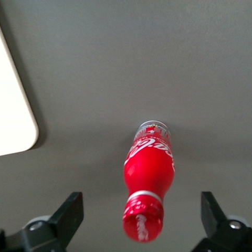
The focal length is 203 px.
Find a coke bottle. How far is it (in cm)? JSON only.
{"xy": [147, 181], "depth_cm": 15.4}
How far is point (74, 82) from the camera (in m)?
0.283
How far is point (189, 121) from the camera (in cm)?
29.6
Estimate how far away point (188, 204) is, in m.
0.331
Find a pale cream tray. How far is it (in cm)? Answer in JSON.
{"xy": [3, 100], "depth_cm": 28.8}
